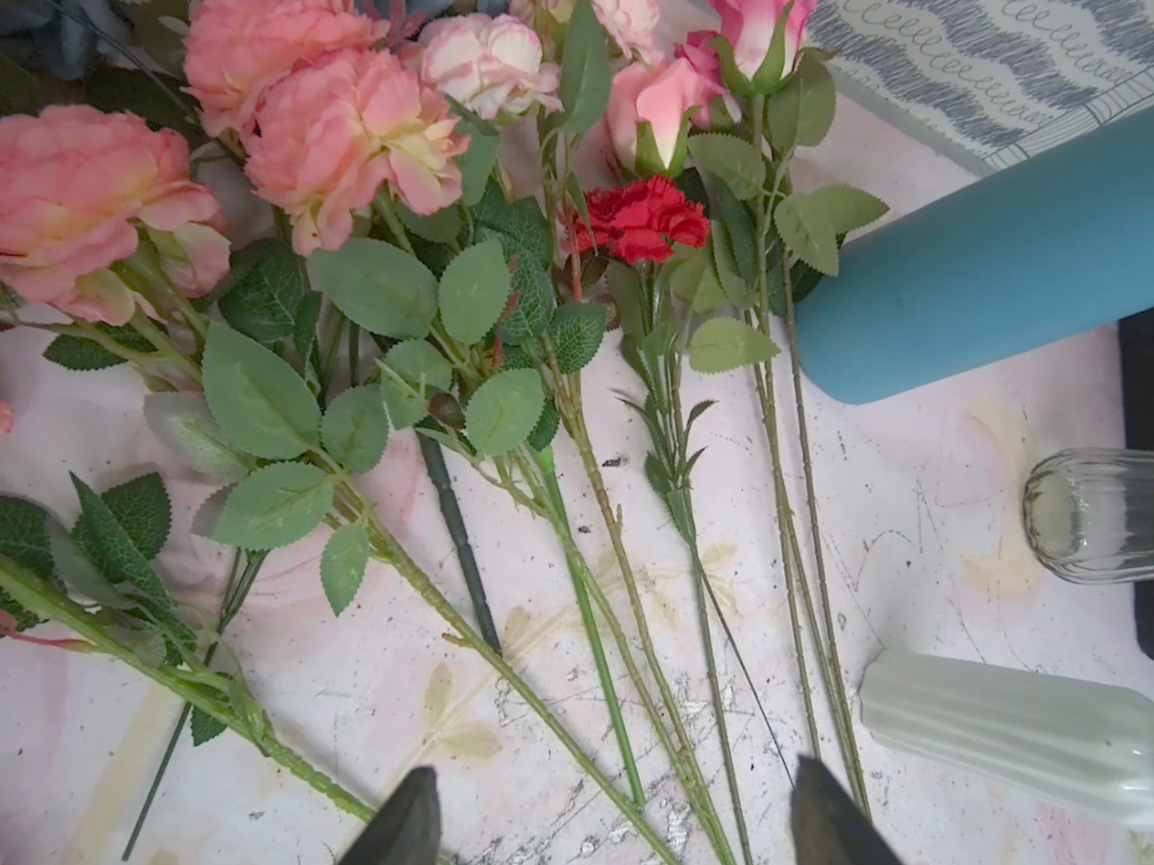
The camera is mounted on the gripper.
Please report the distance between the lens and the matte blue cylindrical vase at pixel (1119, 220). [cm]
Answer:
roughly 25.1 centimeters
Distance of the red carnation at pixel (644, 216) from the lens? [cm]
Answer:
roughly 29.9 centimeters
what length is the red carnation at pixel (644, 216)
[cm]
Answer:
roughly 6.5 centimeters
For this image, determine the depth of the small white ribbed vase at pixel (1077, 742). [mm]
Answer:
roughly 288 millimeters
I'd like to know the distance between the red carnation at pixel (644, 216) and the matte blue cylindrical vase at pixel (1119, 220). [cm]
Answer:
roughly 19.9 centimeters
